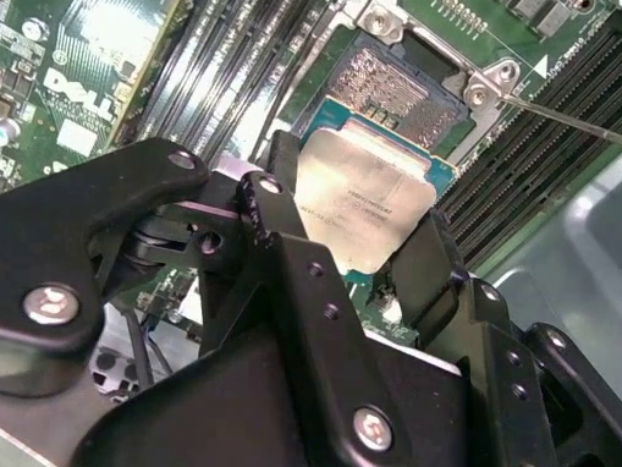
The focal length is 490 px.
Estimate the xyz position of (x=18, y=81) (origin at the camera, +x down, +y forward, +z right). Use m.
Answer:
(-0.058, 0.183, -0.111)

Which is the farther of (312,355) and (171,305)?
(171,305)

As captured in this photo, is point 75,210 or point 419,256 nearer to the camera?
point 75,210

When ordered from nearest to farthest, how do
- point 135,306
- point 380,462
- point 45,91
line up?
point 380,462 → point 45,91 → point 135,306

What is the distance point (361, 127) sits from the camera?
5.32 inches

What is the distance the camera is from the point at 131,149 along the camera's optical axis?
0.324 feet

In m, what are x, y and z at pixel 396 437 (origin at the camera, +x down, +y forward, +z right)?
(0.026, 0.062, 0.011)

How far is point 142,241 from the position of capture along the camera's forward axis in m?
0.100

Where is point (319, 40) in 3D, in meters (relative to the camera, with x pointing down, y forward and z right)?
(-0.069, 0.172, 0.003)

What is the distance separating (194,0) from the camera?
157 millimetres

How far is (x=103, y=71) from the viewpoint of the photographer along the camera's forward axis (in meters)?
0.181

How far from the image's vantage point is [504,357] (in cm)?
9.3

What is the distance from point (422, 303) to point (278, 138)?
0.201 ft

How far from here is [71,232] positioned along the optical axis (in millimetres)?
72

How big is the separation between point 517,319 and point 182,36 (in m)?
0.176

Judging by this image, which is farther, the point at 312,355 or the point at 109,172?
the point at 109,172

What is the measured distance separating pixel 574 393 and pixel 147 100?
0.165 metres

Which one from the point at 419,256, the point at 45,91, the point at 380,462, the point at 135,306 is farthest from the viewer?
the point at 135,306

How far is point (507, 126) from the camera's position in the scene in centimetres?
18.9

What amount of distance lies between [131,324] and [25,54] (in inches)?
4.77

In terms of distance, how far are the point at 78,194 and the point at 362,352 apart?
0.053m

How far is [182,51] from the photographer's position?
0.568ft

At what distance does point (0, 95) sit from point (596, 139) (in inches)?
9.16
